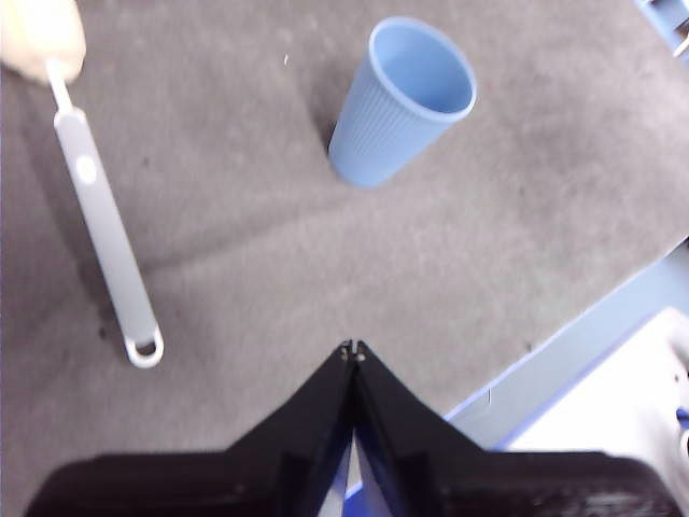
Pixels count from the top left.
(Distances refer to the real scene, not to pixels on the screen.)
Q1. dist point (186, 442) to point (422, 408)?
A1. 0.226 m

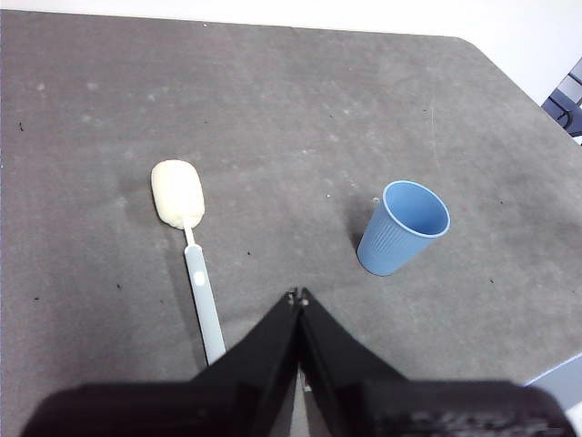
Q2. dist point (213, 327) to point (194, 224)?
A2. 0.126 m

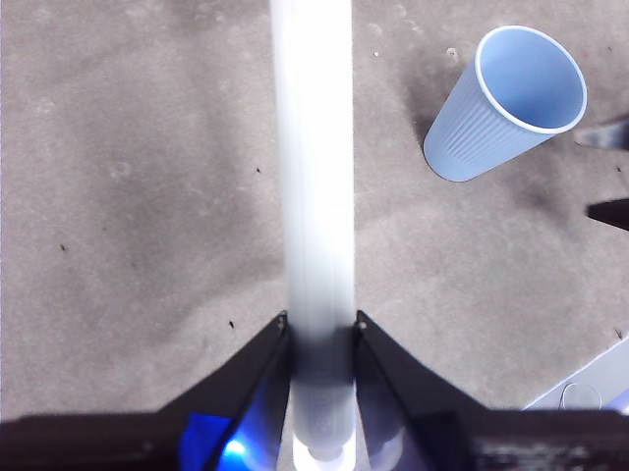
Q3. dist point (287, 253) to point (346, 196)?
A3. 0.021 m

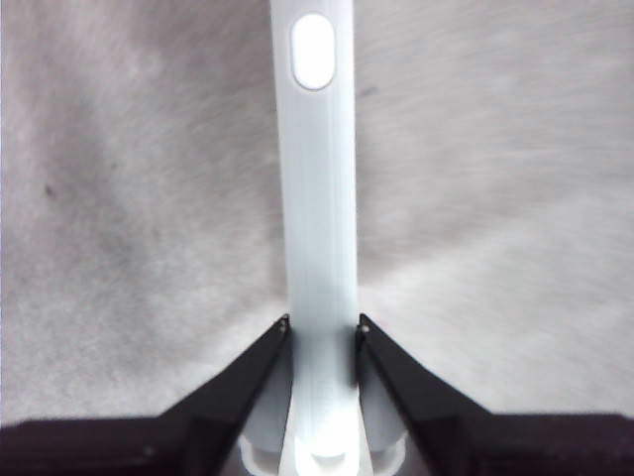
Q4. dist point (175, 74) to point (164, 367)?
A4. 0.128 m

